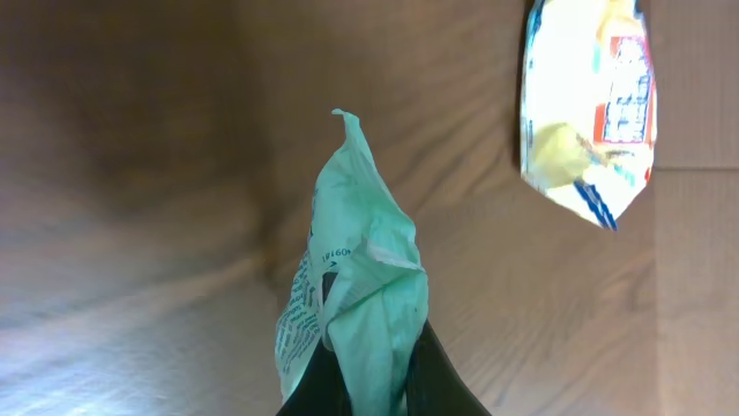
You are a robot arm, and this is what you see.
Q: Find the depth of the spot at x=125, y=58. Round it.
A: About 6in.
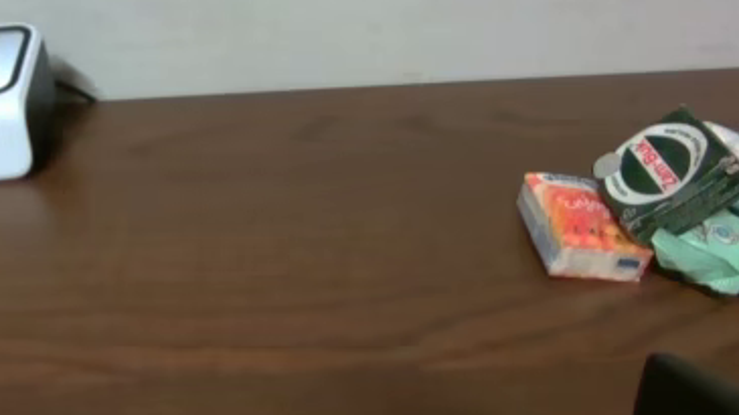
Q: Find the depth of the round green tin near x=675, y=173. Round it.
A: About 14in.
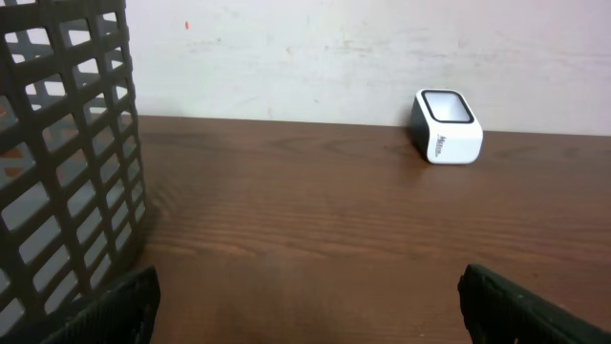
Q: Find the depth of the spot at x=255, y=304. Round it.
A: About 11in.
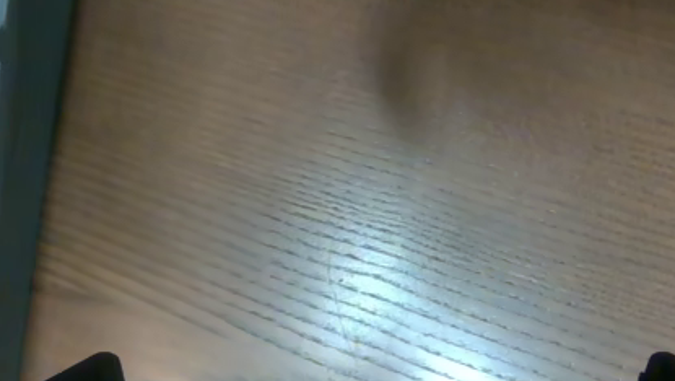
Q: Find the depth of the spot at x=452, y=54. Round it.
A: About 8in.
